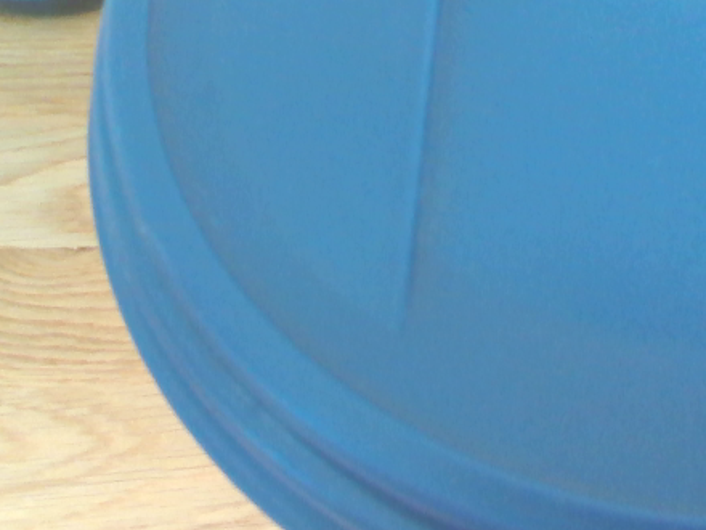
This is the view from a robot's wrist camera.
(1) I'd like the distance from the camera to point x=64, y=132. I need it in millimeters. Just the number.
Solution: 346
(2) Could you work out the distance between point x=127, y=426 and point x=119, y=392, in millimeters? Just the number.
Solution: 11
(3) From point x=64, y=132, how far is point x=40, y=122, in millimeters? Just the number.
Solution: 11
(4) What's the distance from my viewpoint to point x=24, y=73, in millimeters? Just the number.
Solution: 358
(5) Report the depth value at point x=89, y=20. I need it in millimeters. Just the number.
Solution: 366
